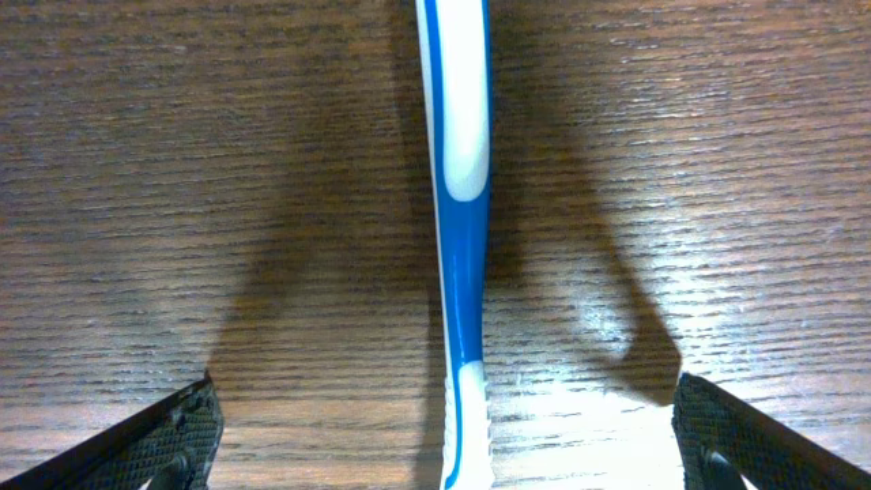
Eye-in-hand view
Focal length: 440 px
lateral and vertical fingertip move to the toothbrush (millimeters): right 3; up 74
